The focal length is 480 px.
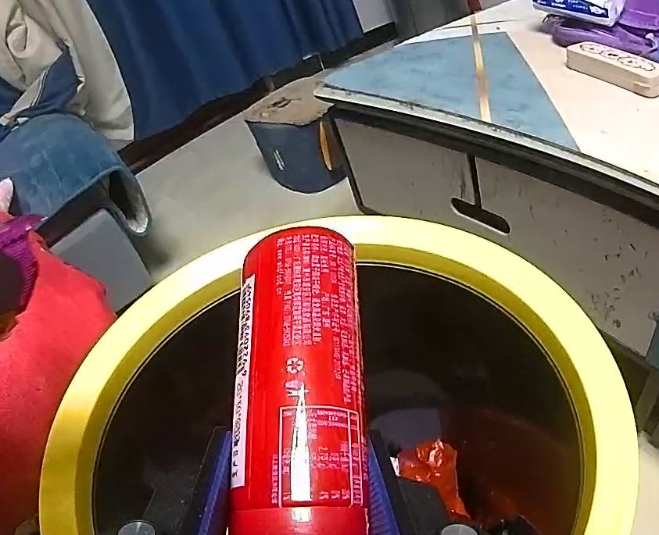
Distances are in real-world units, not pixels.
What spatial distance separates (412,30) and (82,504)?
234.8 centimetres

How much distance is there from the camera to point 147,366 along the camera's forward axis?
0.255 meters

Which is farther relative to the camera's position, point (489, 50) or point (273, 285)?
point (489, 50)

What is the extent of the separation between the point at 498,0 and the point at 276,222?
1.699 meters

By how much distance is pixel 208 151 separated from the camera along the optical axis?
73.17 inches

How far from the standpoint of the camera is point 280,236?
13.2 cm

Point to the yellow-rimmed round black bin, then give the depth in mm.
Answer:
(610, 407), 171 mm

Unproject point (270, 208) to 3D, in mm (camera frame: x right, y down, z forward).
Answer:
(-167, -173, 1378)

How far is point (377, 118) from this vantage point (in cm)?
70.6

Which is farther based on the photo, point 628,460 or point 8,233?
point 628,460

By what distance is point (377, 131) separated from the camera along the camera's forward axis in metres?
0.729

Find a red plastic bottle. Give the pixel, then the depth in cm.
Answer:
(299, 391), 10.4 cm

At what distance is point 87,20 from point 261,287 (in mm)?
1927

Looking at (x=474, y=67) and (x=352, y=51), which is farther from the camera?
(x=352, y=51)

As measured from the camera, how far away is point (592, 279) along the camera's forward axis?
1.770 ft

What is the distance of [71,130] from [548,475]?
1.243 m

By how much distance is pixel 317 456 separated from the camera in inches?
3.79

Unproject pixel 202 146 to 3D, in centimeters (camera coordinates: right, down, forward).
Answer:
(-51.9, -51.5, 191.8)

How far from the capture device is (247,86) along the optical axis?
6.649 ft
